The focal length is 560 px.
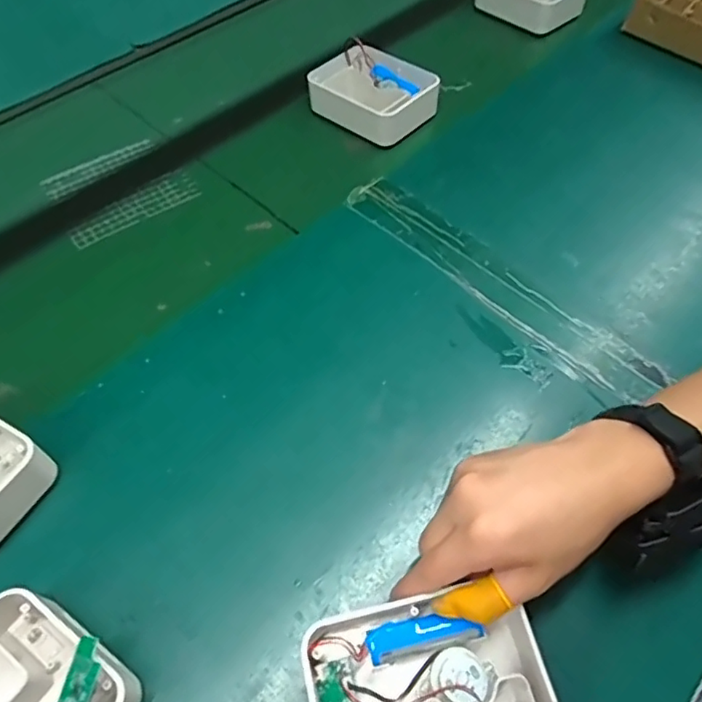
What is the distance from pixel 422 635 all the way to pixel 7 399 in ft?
1.184

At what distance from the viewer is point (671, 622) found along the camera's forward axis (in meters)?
0.349

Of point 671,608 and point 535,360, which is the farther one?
point 535,360

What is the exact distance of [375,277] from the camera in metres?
0.504

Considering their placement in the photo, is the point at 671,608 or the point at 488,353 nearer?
the point at 671,608

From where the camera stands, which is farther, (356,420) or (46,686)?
(356,420)

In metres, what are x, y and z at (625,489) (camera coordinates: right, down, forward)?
(0.151, 0.076, 0.310)

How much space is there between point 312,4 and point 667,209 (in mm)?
913

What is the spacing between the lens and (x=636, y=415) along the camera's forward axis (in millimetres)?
328

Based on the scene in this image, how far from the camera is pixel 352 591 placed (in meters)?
0.368

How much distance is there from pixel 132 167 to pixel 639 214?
523 mm

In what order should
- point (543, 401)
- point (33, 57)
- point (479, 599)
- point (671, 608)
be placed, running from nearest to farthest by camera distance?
point (479, 599) < point (671, 608) < point (543, 401) < point (33, 57)

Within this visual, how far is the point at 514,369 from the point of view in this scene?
45.6cm

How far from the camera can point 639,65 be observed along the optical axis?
0.699m

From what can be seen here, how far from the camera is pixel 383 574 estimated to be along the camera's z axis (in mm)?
375

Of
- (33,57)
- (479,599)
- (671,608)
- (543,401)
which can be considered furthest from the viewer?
(33,57)

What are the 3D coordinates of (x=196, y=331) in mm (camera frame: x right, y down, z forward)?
(-130, -17, 474)

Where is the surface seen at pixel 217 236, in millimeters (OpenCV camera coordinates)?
(-130, -113, 551)

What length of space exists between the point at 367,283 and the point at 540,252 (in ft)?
0.532

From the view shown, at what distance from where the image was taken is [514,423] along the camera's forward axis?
432mm

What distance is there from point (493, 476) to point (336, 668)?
0.145 metres

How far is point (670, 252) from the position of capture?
51.7 centimetres

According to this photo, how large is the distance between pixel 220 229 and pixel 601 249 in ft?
1.195
